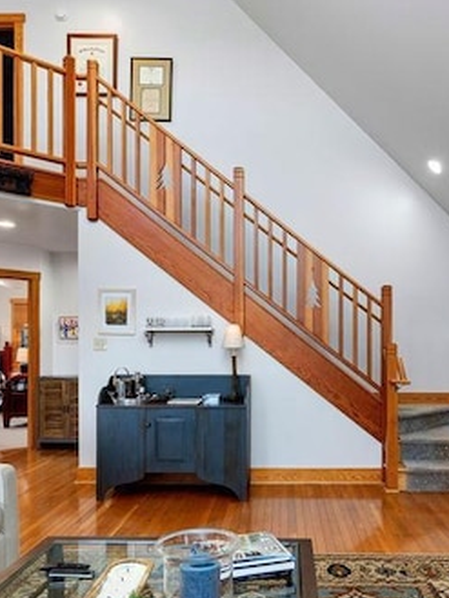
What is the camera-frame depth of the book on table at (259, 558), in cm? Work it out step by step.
Opposite edges: (233, 558), (295, 558)
Real span across the view ≈ 20.9 cm
Span in the image = 295 - 233 = 62 px
Focal length ≈ 550 px
Depth = focal length · real span / span in the image = 550 · 20.9 / 62 = 185.4 cm
